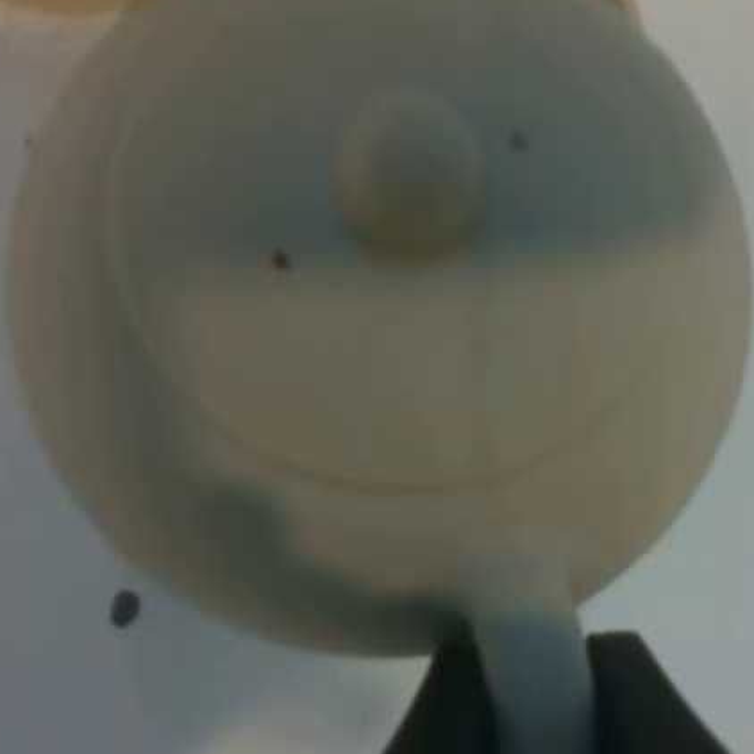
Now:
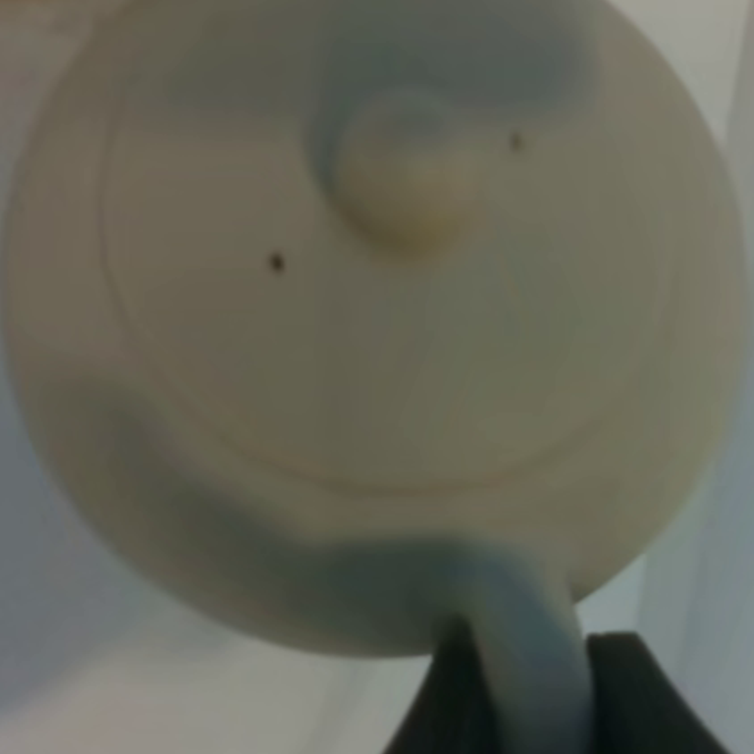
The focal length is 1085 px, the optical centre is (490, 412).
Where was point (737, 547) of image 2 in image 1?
out of view
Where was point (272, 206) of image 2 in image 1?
[342, 174]
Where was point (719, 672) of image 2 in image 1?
out of view
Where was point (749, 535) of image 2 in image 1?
out of view
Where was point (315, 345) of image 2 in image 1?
[394, 300]
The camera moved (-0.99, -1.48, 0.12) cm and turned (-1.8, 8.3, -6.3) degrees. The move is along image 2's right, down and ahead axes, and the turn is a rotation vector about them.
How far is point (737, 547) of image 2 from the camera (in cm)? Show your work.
Same point in image 1: out of view, so can't triangulate
Depth ≈ 44.4 cm
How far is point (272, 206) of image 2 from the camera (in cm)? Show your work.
Same point in image 1: (342, 174)
Lens distortion: small
With the camera's turn undone = (342, 174) rotated by (1.8, -8.3, 6.3) degrees = (206, 106)
Parallax in y = 106 − 206 = -100 px
Pixels from centre = 106 − 412 = -306 px
Depth = (focal length × move down − pixels from centre × move ahead) / parallax = (1085 × (-1.48) − (-306) × 0.12) / (-100) = (-1605.8 − (-36.72)) / (-100) = -1569.08 / (-100) = 15.7 cm
